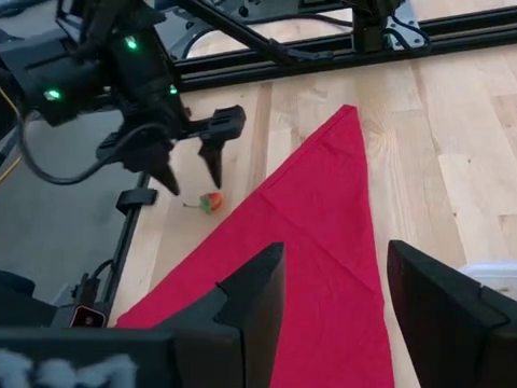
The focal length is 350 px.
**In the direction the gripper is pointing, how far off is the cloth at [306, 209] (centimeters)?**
Still 31.5 cm.

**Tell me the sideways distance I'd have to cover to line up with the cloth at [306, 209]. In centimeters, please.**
Should be 0.6 cm to the left.

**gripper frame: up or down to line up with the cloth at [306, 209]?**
Move down.

